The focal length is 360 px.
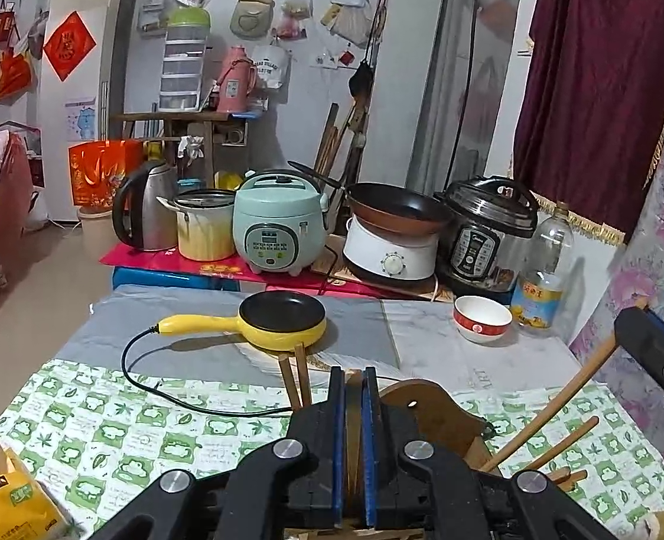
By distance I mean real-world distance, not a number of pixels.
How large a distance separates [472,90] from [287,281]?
1.91m

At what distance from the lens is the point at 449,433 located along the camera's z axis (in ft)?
0.80

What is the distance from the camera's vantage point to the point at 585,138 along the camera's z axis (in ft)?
2.25

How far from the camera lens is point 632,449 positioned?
1.197 feet

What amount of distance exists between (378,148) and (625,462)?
80.19 inches

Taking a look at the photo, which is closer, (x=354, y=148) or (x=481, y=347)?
(x=481, y=347)

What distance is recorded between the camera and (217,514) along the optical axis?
2.53 inches

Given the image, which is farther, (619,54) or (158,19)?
(158,19)

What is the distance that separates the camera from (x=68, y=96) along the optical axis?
62.79 inches

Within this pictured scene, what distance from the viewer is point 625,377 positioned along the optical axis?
1.742ft

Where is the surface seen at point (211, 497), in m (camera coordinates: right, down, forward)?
(-0.029, 0.052, 0.069)

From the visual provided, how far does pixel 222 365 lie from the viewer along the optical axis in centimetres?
52.6

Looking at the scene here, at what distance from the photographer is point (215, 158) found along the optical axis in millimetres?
1903

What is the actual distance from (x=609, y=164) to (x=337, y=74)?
1.82m

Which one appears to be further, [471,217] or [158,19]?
[158,19]

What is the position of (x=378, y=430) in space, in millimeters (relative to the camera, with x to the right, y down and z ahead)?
(12, 41, 87)

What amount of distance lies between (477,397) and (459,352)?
0.15 meters
